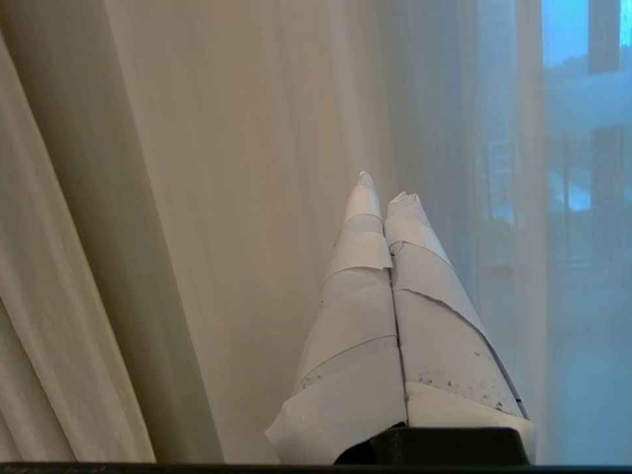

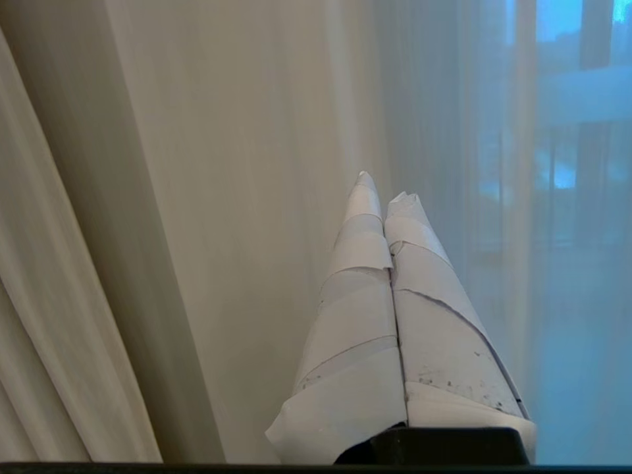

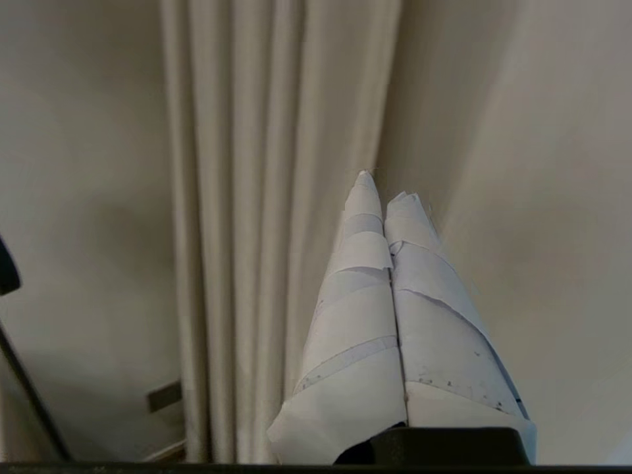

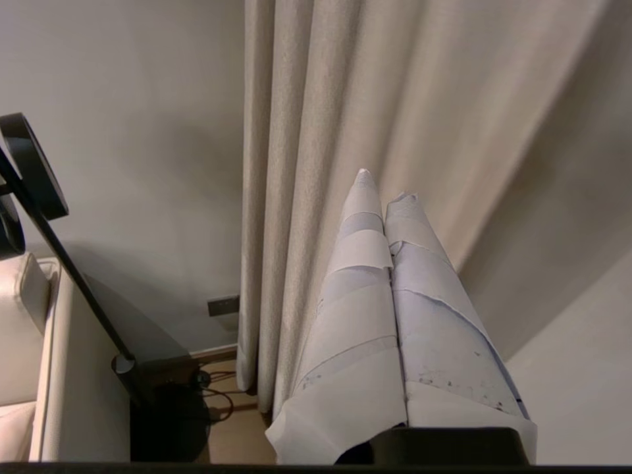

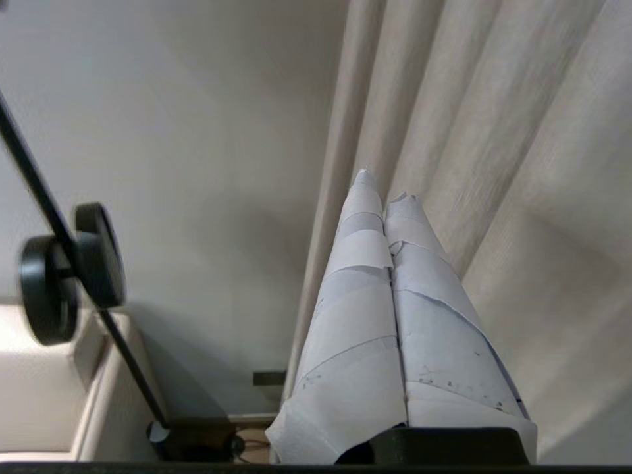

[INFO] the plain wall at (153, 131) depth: 63.5cm
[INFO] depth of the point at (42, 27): 53.3cm
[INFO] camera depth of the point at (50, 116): 61.3cm
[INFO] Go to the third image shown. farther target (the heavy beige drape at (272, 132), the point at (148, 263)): the point at (148, 263)
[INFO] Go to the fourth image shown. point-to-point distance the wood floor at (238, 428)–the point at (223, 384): 15.3cm
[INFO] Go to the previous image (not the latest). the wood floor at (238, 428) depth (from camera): 131.5cm
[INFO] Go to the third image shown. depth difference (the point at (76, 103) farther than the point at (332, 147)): 22.6cm
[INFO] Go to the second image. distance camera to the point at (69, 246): 54.4cm
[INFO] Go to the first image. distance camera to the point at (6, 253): 50.0cm
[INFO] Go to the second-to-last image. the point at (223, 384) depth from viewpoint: 140.6cm
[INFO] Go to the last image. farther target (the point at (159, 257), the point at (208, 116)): the point at (159, 257)
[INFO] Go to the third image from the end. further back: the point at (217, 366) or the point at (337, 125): the point at (217, 366)
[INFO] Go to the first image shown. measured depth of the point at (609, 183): 48.1cm
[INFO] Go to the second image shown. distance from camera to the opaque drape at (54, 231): 53.3cm
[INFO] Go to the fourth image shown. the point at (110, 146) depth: 76.7cm
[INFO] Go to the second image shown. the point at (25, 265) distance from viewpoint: 52.3cm
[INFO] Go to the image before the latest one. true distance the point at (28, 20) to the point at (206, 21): 22.8cm
